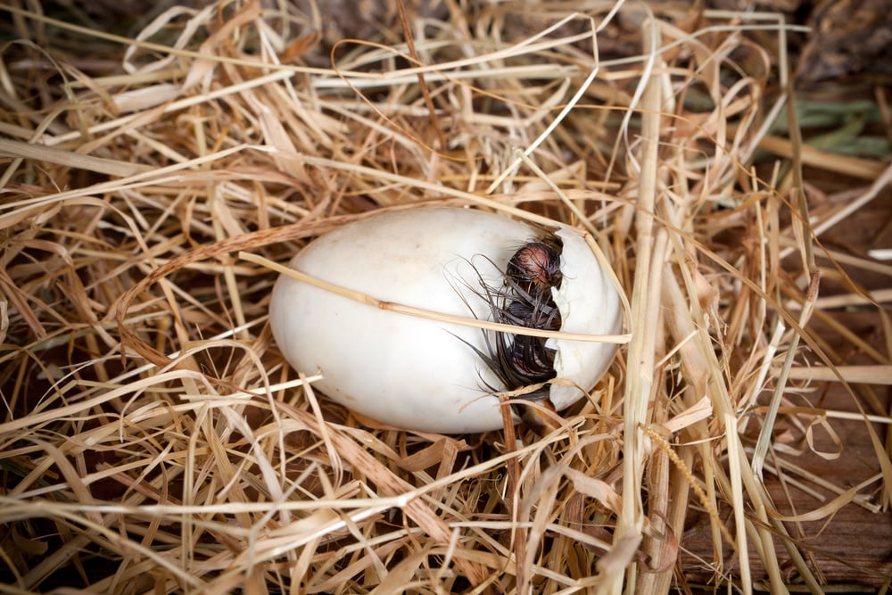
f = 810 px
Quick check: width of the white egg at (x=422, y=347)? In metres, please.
about 0.043 metres

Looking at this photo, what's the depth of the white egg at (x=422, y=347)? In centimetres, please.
about 15.3 centimetres

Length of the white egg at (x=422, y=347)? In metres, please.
about 0.068 metres

